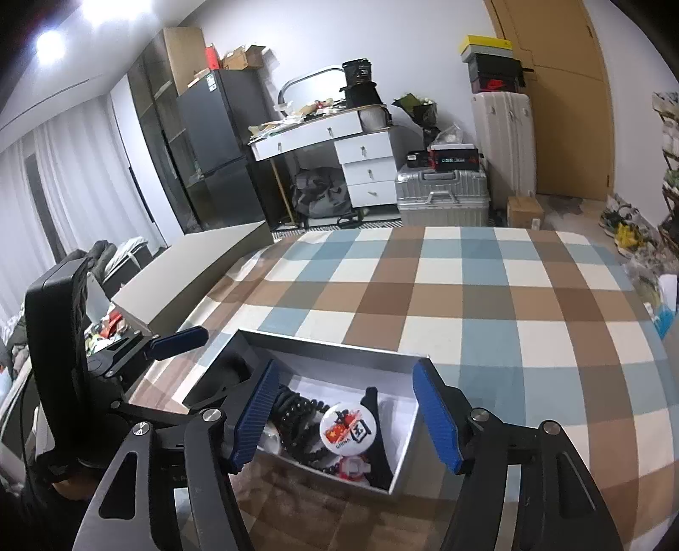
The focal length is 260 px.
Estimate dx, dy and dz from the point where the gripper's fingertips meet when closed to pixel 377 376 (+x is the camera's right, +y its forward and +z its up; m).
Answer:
(0.023, 0.072, -0.029)

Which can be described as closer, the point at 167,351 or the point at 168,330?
the point at 167,351

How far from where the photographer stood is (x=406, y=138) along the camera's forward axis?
1.58 m

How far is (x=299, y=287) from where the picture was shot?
1.310 ft

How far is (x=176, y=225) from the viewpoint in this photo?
7.846 ft

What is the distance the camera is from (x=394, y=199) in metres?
1.53

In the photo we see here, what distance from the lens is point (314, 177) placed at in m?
1.80

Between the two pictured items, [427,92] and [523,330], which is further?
[427,92]

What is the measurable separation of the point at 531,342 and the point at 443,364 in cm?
10.0

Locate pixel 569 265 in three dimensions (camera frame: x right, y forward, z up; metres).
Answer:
(0.330, 0.283, 0.044)

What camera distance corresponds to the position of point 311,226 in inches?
73.22

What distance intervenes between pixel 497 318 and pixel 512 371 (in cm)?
7.2

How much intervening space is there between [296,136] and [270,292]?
56.11 inches

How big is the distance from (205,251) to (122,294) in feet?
1.01

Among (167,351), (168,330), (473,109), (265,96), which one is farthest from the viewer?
(265,96)

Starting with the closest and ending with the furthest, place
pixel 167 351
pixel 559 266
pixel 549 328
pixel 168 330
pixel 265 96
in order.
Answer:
pixel 167 351
pixel 549 328
pixel 559 266
pixel 168 330
pixel 265 96

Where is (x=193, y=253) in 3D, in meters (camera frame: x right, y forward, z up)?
(-0.378, 0.556, 0.101)

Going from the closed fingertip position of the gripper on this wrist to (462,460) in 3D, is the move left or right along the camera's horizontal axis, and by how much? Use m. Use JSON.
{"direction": "right", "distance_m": 0.031}

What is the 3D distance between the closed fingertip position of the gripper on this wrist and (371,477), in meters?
0.09

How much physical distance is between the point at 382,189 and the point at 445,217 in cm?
48.7

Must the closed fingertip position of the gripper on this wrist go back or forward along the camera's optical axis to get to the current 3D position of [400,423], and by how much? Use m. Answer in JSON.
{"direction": "forward", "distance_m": 0.065}

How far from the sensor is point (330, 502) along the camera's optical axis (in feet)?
0.50

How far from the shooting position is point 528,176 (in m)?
1.06

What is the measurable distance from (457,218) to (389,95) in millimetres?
1044

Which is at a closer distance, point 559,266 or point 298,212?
point 559,266

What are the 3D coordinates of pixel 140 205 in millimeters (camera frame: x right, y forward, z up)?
(-2533, 2321, 1092)

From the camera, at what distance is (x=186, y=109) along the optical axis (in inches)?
53.69
